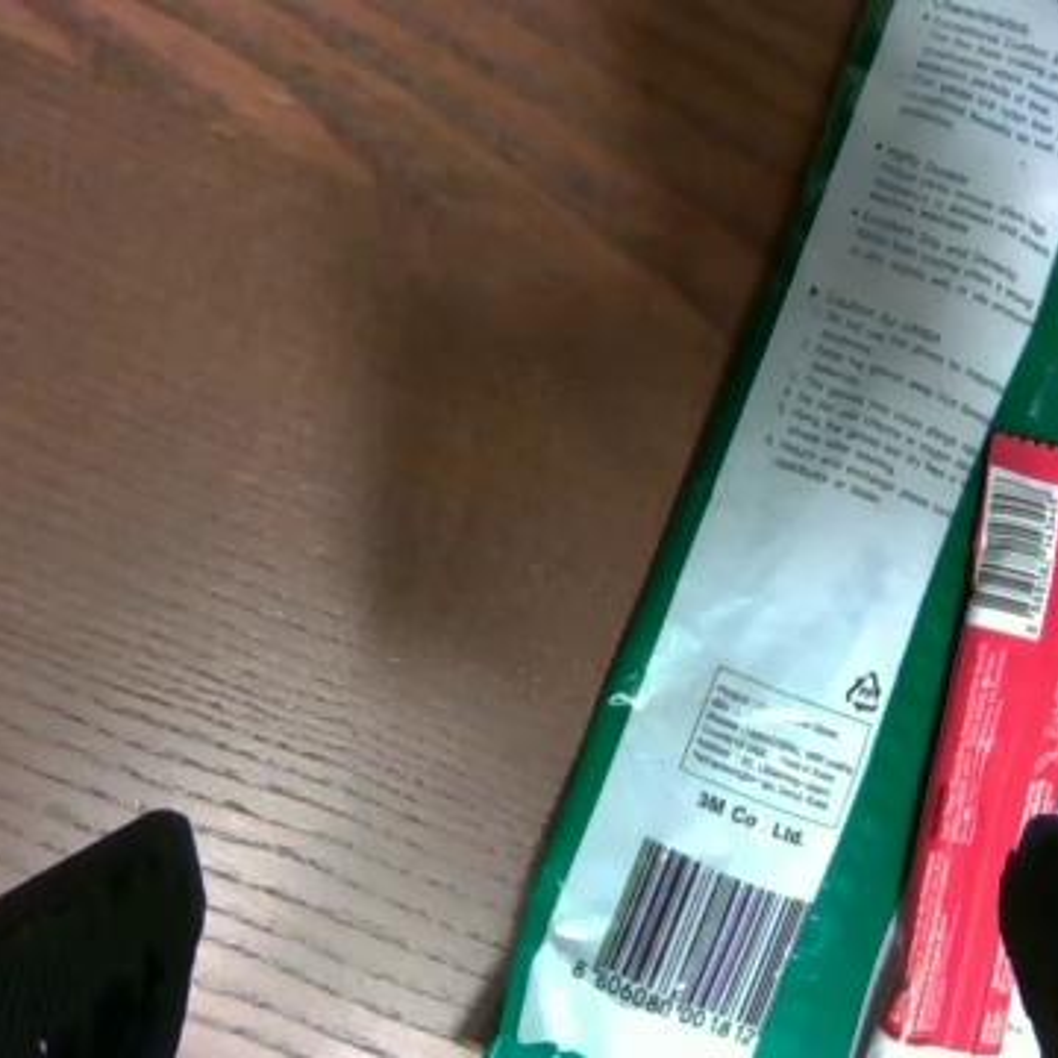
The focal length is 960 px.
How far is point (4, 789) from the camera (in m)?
0.185
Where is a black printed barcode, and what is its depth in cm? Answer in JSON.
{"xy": [665, 944], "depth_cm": 19.1}
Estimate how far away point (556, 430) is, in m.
0.199
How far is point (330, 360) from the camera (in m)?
0.193
